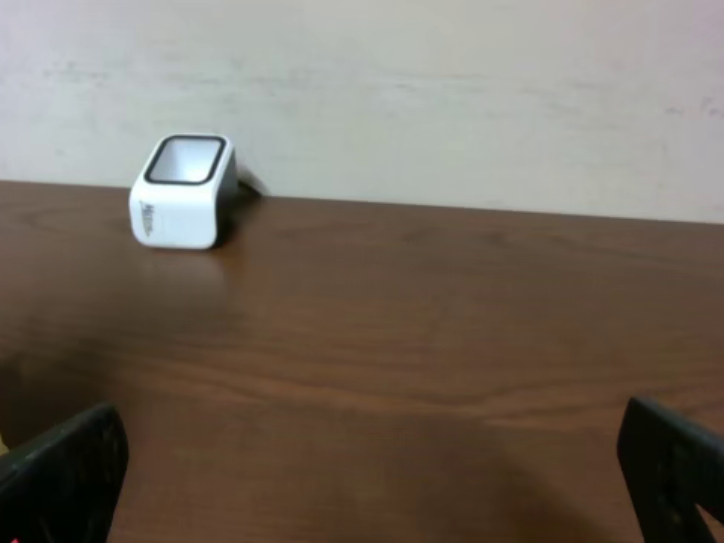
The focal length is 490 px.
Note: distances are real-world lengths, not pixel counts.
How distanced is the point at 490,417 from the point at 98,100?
568 mm

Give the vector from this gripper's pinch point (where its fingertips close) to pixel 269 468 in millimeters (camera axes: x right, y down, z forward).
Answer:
(-53, 78, 185)

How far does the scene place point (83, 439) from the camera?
0.267 feet

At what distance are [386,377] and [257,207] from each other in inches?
12.81

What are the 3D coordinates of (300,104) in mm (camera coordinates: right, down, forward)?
(-70, -192, 562)

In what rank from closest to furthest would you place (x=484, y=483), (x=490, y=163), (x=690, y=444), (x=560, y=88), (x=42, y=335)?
(x=690, y=444) < (x=484, y=483) < (x=42, y=335) < (x=560, y=88) < (x=490, y=163)

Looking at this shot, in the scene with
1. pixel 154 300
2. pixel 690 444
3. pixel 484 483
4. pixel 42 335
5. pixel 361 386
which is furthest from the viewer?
pixel 154 300

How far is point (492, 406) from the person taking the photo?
0.324 meters

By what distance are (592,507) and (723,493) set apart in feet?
0.744

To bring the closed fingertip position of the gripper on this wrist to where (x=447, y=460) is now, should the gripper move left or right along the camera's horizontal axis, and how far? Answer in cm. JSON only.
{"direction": "right", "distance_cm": 5.0}

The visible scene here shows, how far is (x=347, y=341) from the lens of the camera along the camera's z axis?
0.379 meters

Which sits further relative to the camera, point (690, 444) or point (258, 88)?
point (258, 88)

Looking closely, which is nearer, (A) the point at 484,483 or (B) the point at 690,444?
(B) the point at 690,444

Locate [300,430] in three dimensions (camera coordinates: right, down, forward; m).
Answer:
(-0.038, 0.099, 0.304)

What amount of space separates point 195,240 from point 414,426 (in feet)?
0.980

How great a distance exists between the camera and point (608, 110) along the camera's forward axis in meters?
0.530

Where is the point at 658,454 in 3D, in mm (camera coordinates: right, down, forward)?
(51, 32, 84)

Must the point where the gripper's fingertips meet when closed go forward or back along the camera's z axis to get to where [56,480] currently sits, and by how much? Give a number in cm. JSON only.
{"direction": "back", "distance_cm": 2.1}

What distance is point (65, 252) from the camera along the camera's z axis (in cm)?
49.1

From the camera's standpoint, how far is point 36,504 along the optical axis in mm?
69

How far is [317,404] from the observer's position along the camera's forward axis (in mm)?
323

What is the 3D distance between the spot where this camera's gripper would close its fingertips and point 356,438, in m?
0.216

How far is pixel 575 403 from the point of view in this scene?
0.328 m

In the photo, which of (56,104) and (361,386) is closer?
(361,386)

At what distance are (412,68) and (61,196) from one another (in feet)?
1.501

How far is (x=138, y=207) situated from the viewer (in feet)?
1.568

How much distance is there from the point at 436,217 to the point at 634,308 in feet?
0.767
